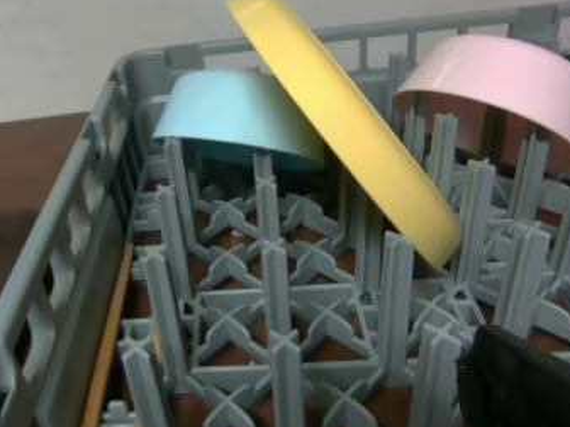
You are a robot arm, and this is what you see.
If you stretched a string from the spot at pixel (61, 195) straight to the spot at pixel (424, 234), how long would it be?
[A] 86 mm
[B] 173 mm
B

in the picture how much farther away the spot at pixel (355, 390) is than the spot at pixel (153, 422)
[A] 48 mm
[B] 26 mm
A

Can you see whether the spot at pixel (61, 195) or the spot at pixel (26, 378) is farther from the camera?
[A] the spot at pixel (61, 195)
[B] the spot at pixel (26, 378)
A

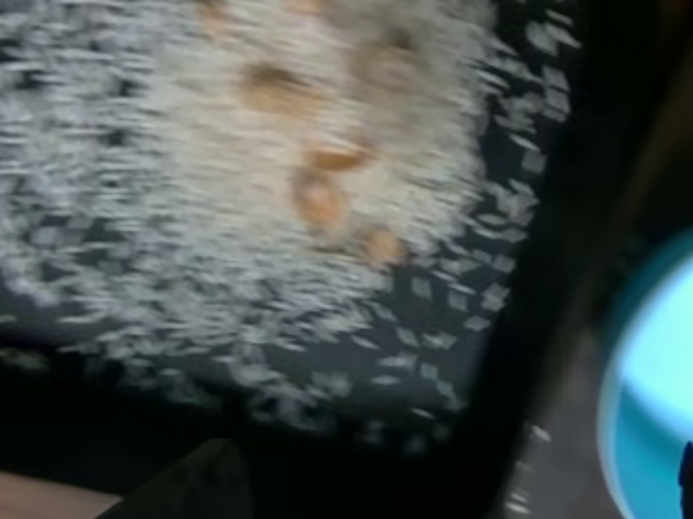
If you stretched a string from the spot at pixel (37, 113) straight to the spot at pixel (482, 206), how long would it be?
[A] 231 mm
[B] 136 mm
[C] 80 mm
B

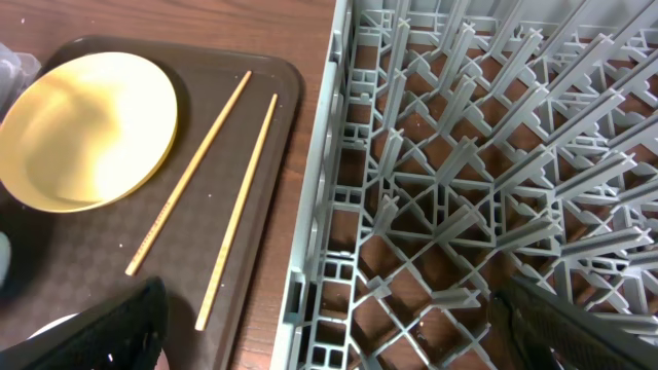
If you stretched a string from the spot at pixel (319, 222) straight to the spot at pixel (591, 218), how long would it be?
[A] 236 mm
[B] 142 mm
A

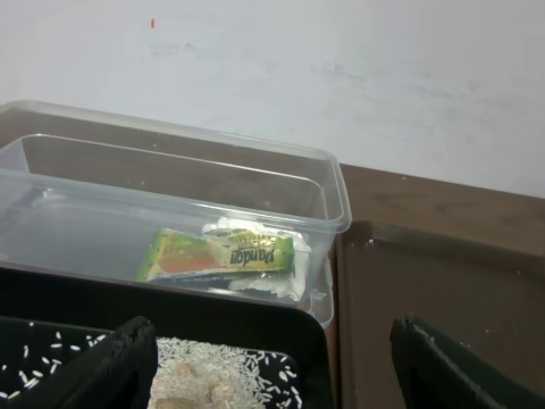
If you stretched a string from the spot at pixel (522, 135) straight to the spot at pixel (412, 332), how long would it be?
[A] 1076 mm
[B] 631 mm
B

